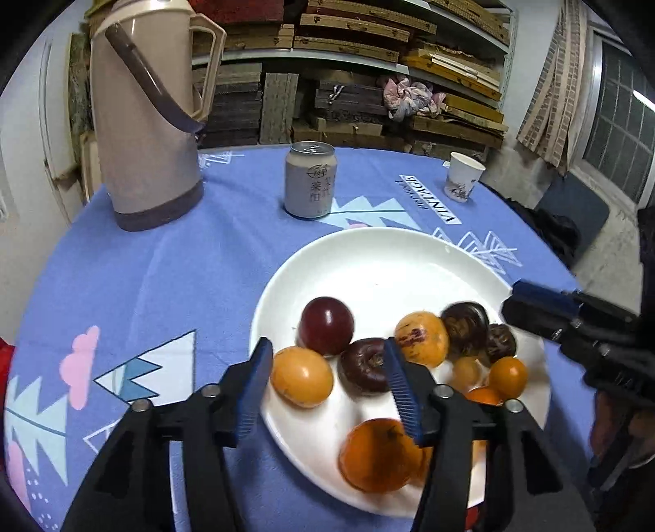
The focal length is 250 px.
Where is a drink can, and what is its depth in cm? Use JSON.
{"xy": [310, 170], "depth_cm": 26.8}
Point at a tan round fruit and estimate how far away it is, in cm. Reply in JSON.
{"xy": [301, 375], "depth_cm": 13.2}
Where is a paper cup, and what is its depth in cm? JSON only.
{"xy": [465, 172], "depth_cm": 38.5}
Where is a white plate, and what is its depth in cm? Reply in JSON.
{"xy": [387, 274], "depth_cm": 24.5}
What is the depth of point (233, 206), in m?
0.322
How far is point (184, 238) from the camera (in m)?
0.268
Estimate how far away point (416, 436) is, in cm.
6.4
